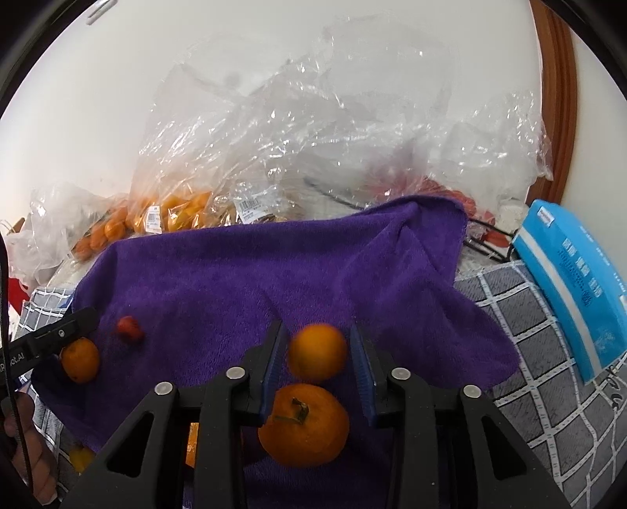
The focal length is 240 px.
Question: Please determine whether the larger stemmed orange seen at (x=304, y=425) is closer to the camera than the blurred orange seen at (x=318, y=352).
(a) Yes
(b) No
Answer: (a) Yes

Question: How much distance separates the camera from pixel (x=257, y=271)?
(a) 368 mm
(b) 111 mm
(c) 202 mm
(d) 61 mm
Answer: (c) 202 mm

Question: Is pixel (x=212, y=440) out past 20 mm from the camera?
(a) No
(b) Yes
Answer: (b) Yes

Question: Give the depth of pixel (x=236, y=385) relative to the camera.
(a) 141 mm
(b) 69 mm
Answer: (b) 69 mm

